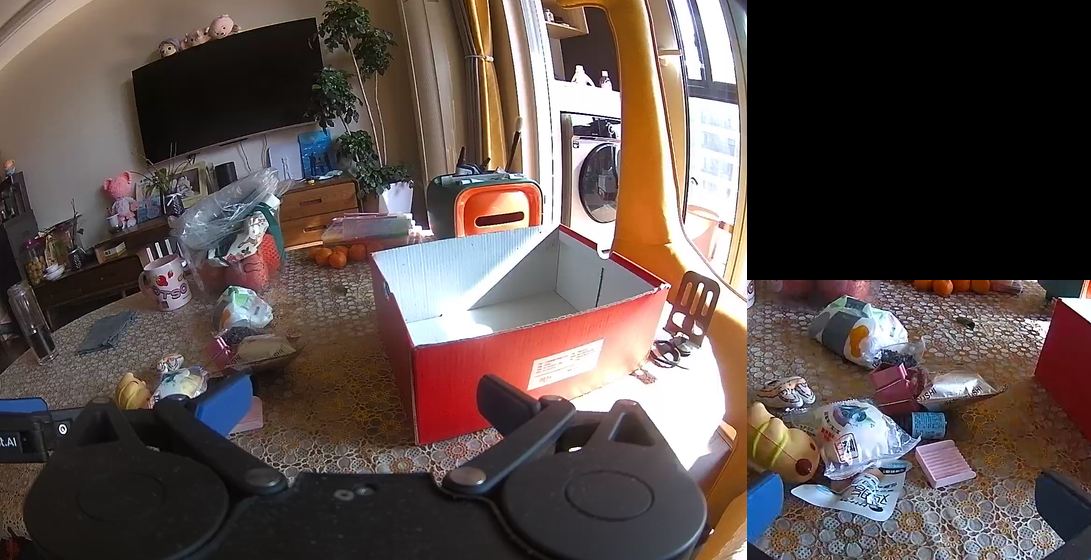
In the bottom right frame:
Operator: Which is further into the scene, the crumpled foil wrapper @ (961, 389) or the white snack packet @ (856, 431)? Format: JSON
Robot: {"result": "crumpled foil wrapper"}
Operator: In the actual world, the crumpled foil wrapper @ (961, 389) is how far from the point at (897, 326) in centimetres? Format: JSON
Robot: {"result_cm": 15.4}
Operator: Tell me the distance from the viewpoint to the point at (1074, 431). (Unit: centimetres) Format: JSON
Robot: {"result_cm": 41.7}
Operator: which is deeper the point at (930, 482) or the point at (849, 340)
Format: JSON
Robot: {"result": "point at (849, 340)"}
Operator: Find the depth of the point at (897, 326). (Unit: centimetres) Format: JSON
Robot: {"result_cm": 48.2}
